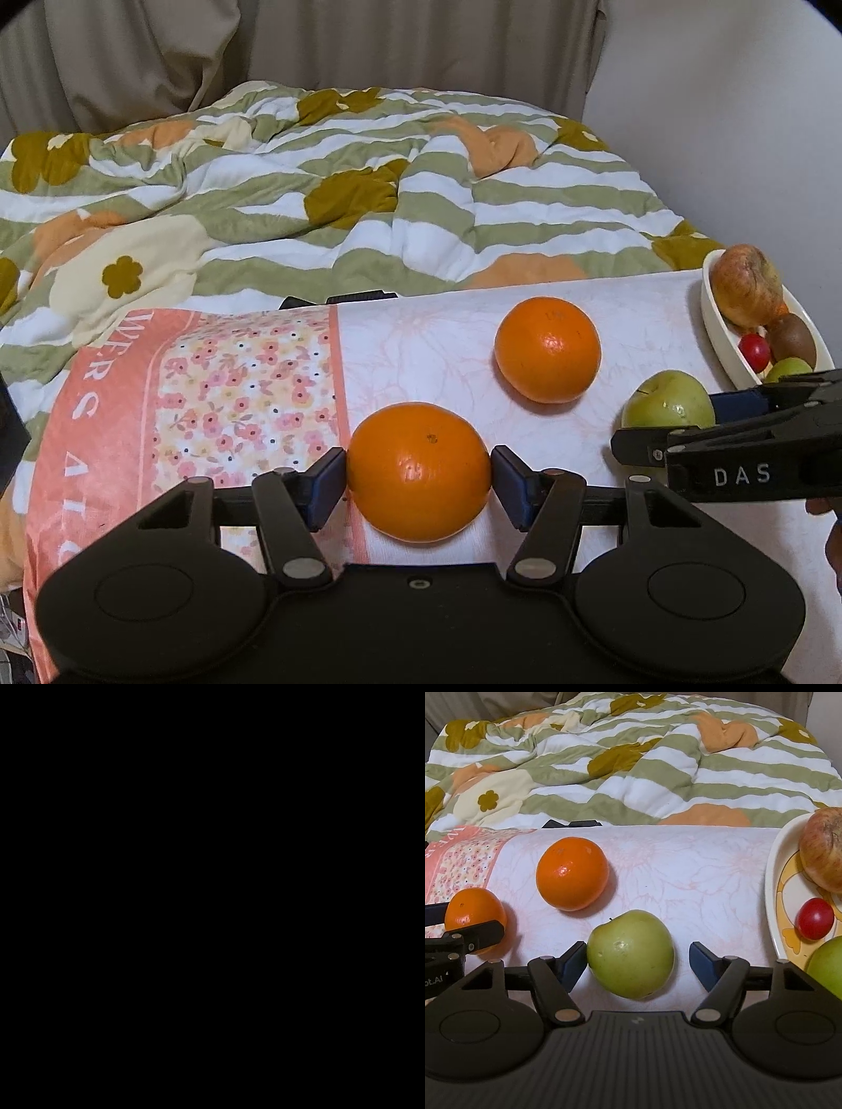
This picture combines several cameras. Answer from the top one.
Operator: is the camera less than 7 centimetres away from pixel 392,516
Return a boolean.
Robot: false
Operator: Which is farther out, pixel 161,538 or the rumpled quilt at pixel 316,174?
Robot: the rumpled quilt at pixel 316,174
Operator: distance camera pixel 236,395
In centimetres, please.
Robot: 19.2 centimetres
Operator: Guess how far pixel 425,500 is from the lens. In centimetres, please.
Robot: 12.8 centimetres
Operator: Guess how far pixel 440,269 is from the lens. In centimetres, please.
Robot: 49.5 centimetres
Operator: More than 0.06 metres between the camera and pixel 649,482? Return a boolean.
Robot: true
